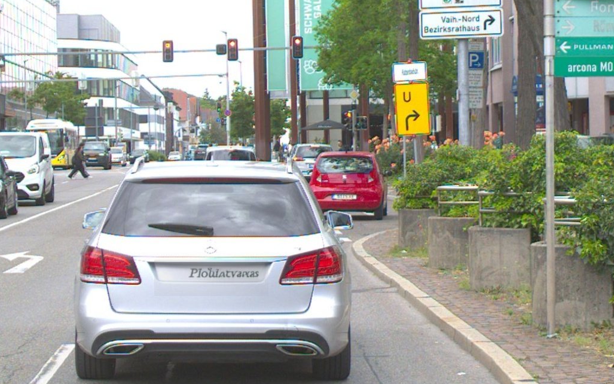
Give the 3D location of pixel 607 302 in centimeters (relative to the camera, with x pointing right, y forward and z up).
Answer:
(233, 1599, -85)

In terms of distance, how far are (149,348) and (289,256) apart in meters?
1.02

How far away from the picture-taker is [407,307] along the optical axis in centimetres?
2023

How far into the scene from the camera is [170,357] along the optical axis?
1248 centimetres

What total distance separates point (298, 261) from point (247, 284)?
34 cm

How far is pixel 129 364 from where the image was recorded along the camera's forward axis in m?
12.5

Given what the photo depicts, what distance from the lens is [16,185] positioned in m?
43.7

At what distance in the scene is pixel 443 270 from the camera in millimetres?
24825

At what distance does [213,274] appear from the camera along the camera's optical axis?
492 inches

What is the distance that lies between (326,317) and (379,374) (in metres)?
1.89

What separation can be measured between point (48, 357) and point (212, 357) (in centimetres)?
312

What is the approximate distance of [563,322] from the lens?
16.2 metres

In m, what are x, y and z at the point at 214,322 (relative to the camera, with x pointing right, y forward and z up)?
(-0.56, 12.43, -0.79)

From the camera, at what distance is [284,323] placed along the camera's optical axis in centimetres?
1250

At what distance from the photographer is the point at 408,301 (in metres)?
20.6

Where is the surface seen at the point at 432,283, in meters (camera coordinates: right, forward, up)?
(1.36, 22.24, -0.98)
